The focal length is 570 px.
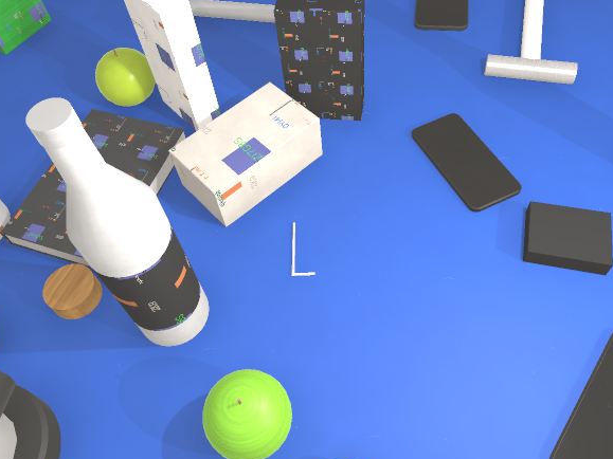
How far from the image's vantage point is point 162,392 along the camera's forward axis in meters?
0.57

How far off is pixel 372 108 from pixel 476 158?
6.12 inches

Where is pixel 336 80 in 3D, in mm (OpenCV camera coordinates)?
(36, -181, 695)

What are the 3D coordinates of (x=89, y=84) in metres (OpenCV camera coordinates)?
(-0.319, -0.214, 0.832)

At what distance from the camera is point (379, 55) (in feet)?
2.67

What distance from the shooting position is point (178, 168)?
0.68m

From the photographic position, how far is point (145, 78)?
75.8 centimetres

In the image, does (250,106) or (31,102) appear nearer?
(250,106)

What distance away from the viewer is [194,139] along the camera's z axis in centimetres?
66.3

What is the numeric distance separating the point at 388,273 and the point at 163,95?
1.307ft

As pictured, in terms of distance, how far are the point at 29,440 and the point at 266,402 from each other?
0.22 metres

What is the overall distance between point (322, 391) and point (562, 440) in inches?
8.50

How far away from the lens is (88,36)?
35.20 inches

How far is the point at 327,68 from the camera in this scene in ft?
2.23

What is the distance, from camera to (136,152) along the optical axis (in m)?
0.71

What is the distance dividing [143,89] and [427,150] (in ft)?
1.25

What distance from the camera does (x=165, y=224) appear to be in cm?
47.7

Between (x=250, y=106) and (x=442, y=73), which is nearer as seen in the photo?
(x=250, y=106)

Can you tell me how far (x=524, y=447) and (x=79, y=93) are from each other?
2.364 ft

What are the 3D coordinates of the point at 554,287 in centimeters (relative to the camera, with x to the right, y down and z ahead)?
(25.6, 5.9, 59.8)
